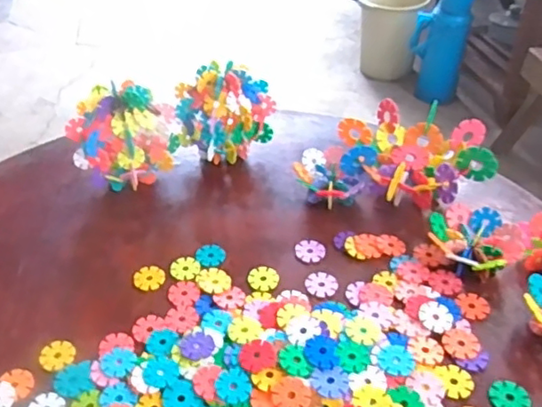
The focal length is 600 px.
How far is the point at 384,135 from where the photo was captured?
72.4 cm

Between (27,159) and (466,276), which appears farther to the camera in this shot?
(27,159)

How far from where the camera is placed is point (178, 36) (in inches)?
79.47

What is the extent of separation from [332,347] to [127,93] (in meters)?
0.351

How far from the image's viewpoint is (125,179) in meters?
0.683

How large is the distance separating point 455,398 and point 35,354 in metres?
0.371

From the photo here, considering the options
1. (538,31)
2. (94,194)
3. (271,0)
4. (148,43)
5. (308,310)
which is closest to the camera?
(308,310)

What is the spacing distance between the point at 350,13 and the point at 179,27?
638 millimetres

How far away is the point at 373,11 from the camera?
175.1 centimetres

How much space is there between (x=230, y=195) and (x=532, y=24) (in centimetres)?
102.9

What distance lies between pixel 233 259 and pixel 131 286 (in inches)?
4.33

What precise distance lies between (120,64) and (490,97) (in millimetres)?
1126

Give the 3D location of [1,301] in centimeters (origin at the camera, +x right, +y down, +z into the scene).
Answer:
(-27.1, 9.9, 58.6)

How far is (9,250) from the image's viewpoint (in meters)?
0.637

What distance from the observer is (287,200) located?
2.346 feet

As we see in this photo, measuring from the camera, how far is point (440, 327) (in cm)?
56.0

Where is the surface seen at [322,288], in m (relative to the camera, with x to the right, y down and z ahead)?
(0.052, 0.085, 0.602)

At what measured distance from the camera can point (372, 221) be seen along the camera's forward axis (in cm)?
67.8

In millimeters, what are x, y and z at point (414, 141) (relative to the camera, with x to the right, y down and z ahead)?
(171, -74, 726)

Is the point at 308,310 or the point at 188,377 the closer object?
the point at 188,377

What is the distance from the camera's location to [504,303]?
60.7 cm

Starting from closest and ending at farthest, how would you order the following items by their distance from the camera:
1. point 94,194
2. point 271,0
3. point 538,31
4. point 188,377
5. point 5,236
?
1. point 188,377
2. point 5,236
3. point 94,194
4. point 538,31
5. point 271,0

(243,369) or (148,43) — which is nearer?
(243,369)
